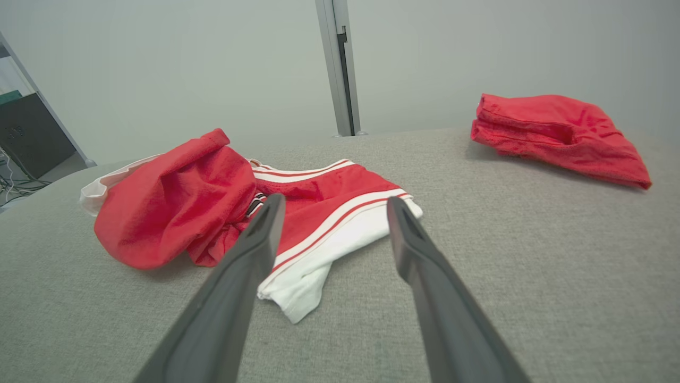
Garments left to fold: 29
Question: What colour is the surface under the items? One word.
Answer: Grey

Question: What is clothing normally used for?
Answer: It is worn to cover the body and keep it warm.

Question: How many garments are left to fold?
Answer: 29 garments

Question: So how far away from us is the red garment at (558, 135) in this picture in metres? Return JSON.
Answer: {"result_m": 0.248}

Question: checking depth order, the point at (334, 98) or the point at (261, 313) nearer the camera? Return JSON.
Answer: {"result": "point at (261, 313)"}

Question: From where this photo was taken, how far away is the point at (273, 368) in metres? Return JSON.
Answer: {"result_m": 0.155}

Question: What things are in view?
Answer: Red and white clothing, folded red cloth, gripper fingers, dark cabinet, cables.

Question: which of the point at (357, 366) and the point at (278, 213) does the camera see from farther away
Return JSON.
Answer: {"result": "point at (357, 366)"}

